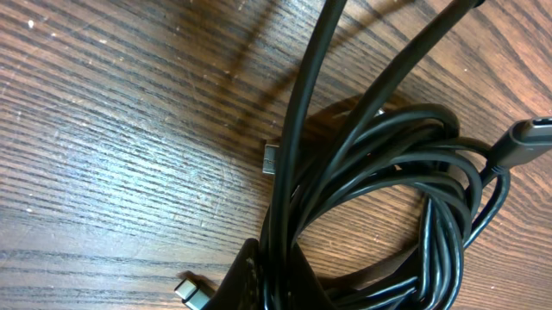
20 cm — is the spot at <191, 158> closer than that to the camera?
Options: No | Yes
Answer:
Yes
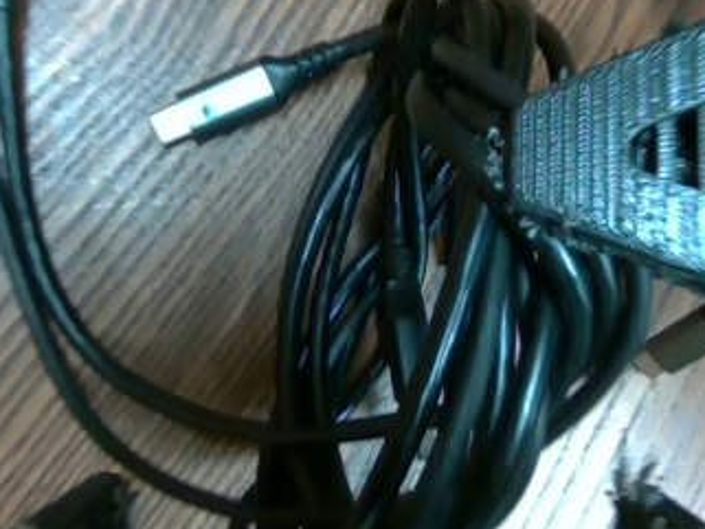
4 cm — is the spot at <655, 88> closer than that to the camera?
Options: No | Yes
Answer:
No
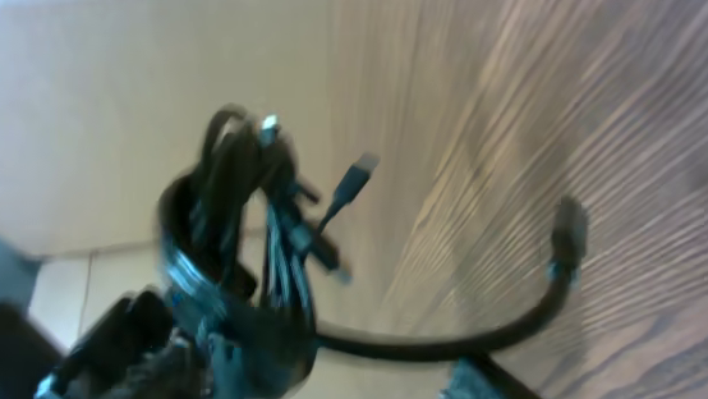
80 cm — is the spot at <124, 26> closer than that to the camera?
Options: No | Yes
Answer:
Yes
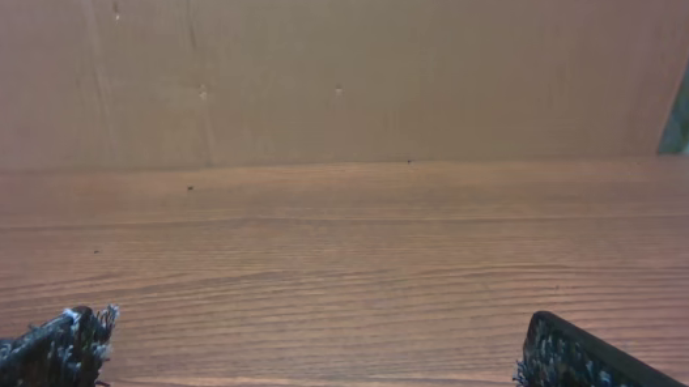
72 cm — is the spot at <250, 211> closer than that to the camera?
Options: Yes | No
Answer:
Yes
